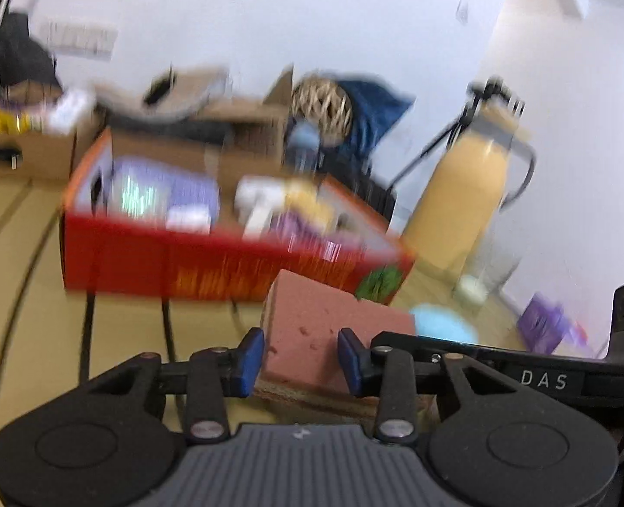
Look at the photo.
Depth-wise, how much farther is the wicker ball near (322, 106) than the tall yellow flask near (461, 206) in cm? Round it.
Around 37 cm
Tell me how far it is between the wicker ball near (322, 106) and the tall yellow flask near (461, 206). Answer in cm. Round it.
Around 55 cm
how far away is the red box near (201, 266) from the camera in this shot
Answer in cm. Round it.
Around 23 cm
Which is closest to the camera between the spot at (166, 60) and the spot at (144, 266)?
The spot at (144, 266)
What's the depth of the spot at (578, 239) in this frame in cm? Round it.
Around 122 cm
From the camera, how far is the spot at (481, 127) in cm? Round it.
Around 48 cm
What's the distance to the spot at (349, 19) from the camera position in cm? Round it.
Around 88 cm
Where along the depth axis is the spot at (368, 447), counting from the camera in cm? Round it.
Around 5 cm
